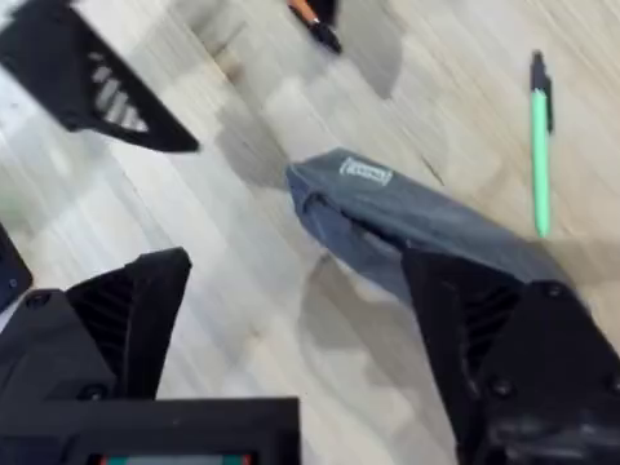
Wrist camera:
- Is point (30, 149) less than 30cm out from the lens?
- no
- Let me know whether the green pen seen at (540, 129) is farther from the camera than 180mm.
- yes
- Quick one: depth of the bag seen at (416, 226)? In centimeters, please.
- It's roughly 30.5cm from the lens.
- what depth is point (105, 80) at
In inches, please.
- I'd say 8.7in.
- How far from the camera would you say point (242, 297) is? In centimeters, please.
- About 43.3cm.
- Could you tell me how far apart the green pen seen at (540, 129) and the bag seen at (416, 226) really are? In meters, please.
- I get 0.146m.
